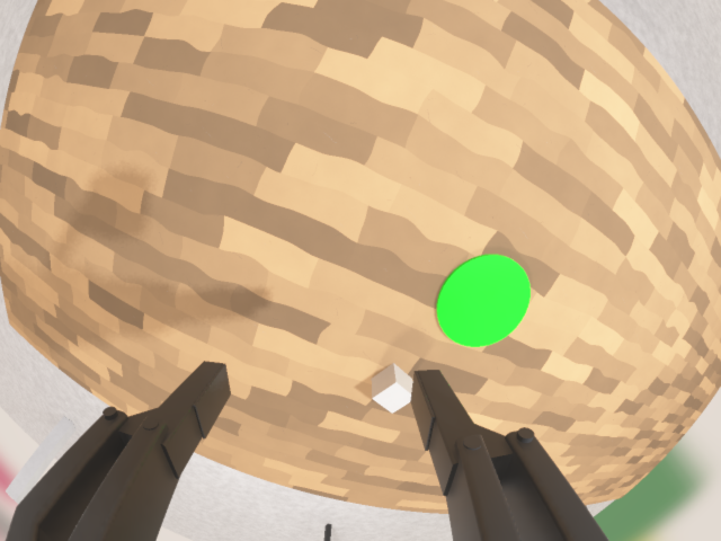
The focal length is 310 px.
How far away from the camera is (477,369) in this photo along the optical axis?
0.28 m

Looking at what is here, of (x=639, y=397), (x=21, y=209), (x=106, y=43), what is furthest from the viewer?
(x=639, y=397)

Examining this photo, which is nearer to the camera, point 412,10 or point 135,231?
point 412,10

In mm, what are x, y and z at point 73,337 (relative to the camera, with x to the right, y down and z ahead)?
(-393, 92, 282)

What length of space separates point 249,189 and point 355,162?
0.277 ft

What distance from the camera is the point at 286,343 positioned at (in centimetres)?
27.1

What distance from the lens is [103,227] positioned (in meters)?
0.23

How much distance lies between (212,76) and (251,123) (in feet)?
0.19

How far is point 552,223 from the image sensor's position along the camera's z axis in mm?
229

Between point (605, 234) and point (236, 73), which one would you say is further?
point (605, 234)

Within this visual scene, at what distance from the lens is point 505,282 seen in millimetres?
244

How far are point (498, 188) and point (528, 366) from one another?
19.2 cm

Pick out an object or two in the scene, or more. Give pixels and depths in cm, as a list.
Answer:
- block (392,388): 25.3 cm
- coaster (483,300): 25.0 cm

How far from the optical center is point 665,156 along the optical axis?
0.20 metres

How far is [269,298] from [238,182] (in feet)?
0.33

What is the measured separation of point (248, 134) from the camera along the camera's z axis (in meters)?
0.21

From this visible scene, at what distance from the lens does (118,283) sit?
252 mm

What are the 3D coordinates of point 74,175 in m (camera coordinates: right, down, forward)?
(-0.298, -0.099, 0.210)
